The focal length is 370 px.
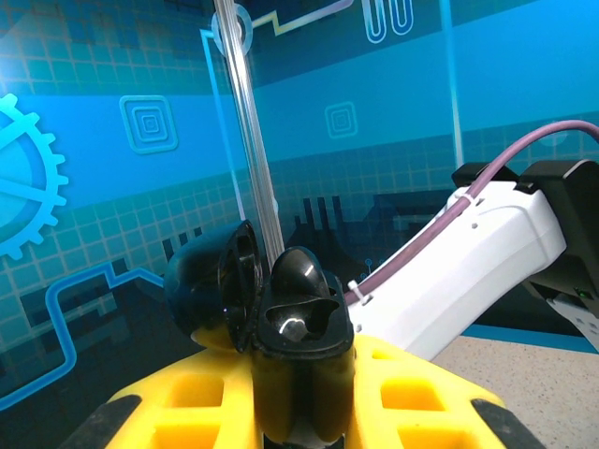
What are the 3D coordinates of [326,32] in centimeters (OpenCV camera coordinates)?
(5.8, -41.4, 78.1)

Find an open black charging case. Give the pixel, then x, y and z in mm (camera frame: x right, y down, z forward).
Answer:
(301, 323), at (1, 21, 76)

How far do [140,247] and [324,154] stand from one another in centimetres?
45.7

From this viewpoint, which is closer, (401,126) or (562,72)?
(562,72)

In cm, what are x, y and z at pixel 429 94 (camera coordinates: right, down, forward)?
(25.3, -25.2, 70.8)

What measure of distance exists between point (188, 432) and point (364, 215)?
0.82 meters

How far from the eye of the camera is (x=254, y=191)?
3.225ft

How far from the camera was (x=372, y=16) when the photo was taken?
2.362 feet

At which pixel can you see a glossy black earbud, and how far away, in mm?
(298, 273), 86 mm

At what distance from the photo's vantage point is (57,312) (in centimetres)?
59.5

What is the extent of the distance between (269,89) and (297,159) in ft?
0.61

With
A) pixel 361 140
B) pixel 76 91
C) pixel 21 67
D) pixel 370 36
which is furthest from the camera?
pixel 361 140

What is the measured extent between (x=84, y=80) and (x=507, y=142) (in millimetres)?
771

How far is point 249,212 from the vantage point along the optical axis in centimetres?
97.0

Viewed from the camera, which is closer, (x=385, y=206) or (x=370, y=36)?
(x=370, y=36)

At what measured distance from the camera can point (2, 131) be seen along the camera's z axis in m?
0.55

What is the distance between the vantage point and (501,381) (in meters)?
0.59

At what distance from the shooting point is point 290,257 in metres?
0.09

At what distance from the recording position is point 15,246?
55.2 cm
